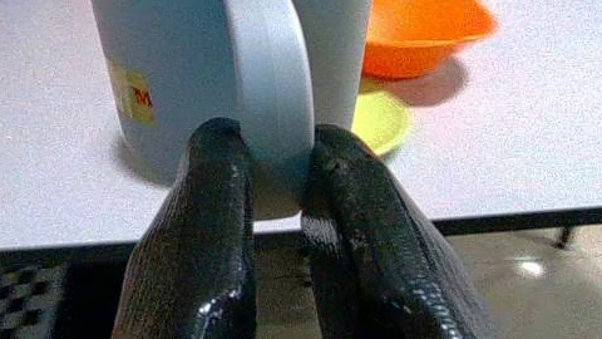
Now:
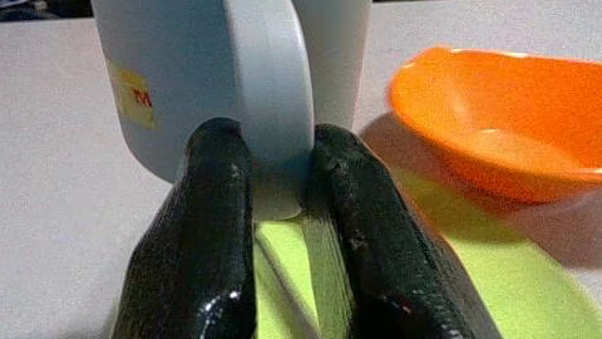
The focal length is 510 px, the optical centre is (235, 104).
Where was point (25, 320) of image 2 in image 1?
[64, 138]
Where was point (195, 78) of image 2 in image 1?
moved
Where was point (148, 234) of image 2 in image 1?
on the gripper
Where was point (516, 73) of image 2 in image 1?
[404, 3]
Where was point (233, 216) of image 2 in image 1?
on the gripper
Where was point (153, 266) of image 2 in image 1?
on the gripper
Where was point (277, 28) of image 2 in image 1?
moved
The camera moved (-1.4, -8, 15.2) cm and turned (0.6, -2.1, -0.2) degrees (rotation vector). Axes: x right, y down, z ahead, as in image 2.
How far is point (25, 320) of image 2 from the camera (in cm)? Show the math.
Same point in image 1: (64, 138)
Lens distortion: small
With the camera's turn undone = (64, 138) rotated by (-0.6, 2.1, 0.2) degrees = (84, 142)
Disparity in y = 142 - 320 = -178 px
Pixels from centre = 142 - 104 = 38 px
Depth = (focal length · move down - pixels from centre · move ahead) / disparity = (510 · (-8) - 38 · 15.2) / (-178) = (-4080 - 577.6) / (-178) = -4657.6 / (-178) = 26.2 cm
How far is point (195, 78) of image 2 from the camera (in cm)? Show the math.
Same point in image 1: it moved, so can't triangulate
Depth ≈ 12.0 cm
